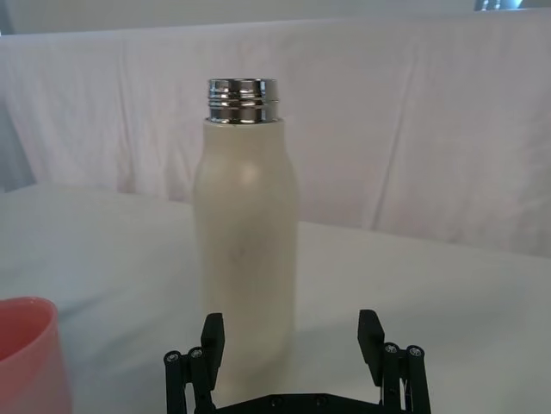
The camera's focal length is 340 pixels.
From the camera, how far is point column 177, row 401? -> Somewhere near 12.9 cm.
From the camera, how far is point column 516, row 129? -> Somewhere near 46.1 cm.
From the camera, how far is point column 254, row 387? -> Somewhere near 22.8 cm.
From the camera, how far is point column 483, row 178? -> Somewhere near 49.4 cm.
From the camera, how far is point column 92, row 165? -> Somewhere near 77.3 cm.
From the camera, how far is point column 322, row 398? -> Somewhere near 12.9 cm.
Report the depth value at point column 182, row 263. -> 44.3 cm from the camera.
